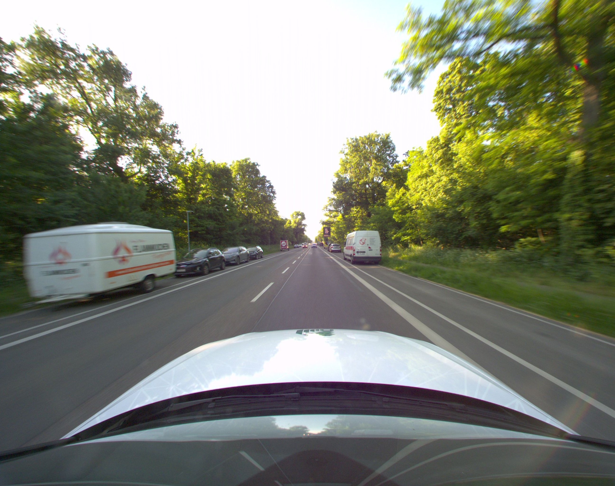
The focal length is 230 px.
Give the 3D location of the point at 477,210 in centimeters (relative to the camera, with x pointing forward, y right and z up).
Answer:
(1421, 1023, 190)

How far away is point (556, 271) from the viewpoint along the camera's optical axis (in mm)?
8394

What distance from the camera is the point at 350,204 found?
48478 millimetres

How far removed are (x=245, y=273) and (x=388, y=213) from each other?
22495 mm

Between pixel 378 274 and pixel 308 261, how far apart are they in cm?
905

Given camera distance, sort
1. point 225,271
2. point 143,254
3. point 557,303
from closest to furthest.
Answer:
1. point 557,303
2. point 143,254
3. point 225,271

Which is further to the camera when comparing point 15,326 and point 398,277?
point 398,277

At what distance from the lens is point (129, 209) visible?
16.0 m

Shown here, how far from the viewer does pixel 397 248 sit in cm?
2730

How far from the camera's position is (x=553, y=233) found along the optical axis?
10672 millimetres

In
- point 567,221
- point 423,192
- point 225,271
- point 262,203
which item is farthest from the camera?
point 262,203

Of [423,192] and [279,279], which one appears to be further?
[423,192]

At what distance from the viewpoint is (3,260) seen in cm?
1082

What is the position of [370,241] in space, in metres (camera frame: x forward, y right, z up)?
(16.28, 4.19, 0.01)

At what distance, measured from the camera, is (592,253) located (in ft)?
27.6

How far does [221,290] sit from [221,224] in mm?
32882

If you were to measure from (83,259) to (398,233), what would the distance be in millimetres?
27122

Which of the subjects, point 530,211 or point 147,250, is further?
point 530,211

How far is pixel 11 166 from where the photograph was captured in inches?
303

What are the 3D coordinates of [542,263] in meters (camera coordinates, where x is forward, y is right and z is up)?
(9.32, 9.36, -0.88)

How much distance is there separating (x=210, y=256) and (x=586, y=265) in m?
16.1

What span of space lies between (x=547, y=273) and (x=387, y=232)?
1955 cm

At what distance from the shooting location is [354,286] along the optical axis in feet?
26.6
